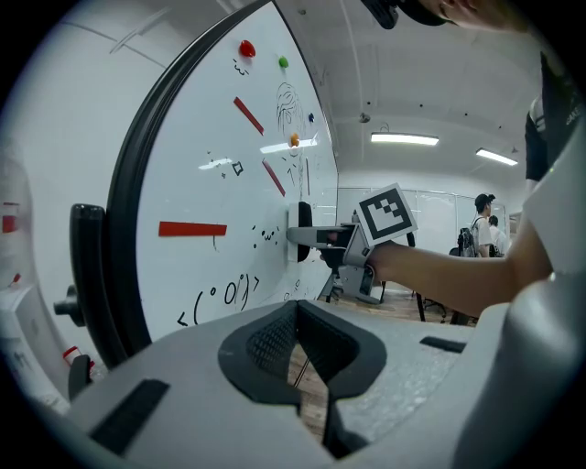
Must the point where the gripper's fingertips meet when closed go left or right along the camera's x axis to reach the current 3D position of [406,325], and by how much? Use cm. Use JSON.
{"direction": "right", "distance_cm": 5.6}

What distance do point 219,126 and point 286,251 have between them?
226 millimetres

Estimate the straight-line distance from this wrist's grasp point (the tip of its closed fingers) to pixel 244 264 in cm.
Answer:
8.9

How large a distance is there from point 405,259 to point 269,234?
20.2 cm

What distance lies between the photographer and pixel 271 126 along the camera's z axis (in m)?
0.186

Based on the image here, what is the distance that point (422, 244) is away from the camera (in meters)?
2.438

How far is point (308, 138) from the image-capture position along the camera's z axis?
0.353 m

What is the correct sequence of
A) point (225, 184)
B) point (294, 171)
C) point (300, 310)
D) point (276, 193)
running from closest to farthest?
point (300, 310) → point (225, 184) → point (276, 193) → point (294, 171)

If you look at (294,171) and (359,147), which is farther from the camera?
(359,147)

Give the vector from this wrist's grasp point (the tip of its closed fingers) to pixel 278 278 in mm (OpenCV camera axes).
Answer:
(-37, 32, 142)

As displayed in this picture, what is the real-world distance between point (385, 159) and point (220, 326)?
12.601 feet

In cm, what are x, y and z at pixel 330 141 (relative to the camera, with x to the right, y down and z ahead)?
(22.5, -56.2, 73.9)

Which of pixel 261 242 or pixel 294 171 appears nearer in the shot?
pixel 261 242

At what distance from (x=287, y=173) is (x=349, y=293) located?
23.9 cm

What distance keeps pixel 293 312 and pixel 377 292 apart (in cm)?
17.4

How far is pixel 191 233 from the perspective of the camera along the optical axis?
0.100 m

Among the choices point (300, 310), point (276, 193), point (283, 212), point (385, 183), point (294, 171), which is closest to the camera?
point (300, 310)

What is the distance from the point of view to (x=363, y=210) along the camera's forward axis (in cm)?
16.3

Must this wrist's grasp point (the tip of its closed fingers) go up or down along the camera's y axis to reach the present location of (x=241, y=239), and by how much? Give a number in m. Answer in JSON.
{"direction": "up", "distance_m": 0.046}

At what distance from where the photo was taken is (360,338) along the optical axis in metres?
0.055

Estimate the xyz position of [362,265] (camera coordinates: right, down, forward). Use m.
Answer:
(0.091, 0.043, 0.172)

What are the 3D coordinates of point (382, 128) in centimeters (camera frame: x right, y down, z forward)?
(180.4, -214.7, 214.0)

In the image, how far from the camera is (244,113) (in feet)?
0.428

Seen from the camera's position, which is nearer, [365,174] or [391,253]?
[391,253]

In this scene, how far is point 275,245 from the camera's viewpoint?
0.758 feet

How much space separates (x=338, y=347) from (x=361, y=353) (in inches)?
0.81

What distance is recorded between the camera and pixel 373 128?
2234 millimetres
